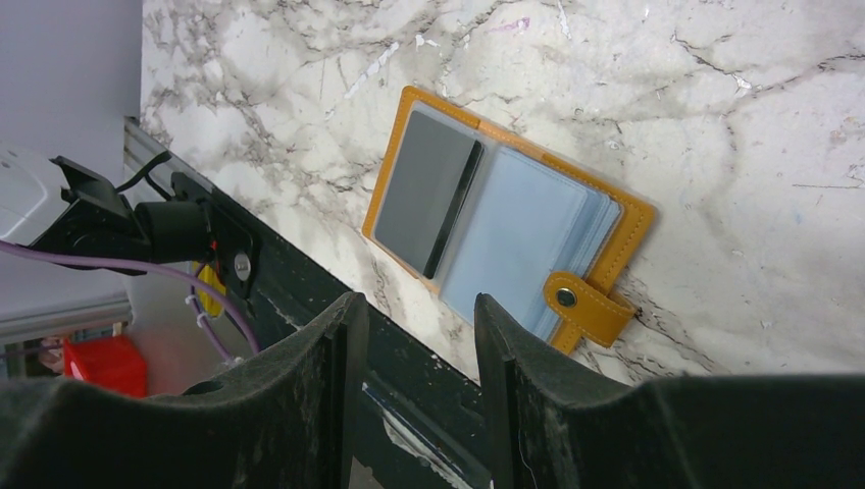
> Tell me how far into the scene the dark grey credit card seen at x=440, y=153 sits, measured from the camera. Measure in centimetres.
24.6 centimetres
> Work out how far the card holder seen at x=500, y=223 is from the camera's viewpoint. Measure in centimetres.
22.1 centimetres
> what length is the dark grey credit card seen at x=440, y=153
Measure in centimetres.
8.4 centimetres
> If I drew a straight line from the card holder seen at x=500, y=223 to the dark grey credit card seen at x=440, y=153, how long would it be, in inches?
2.2 inches
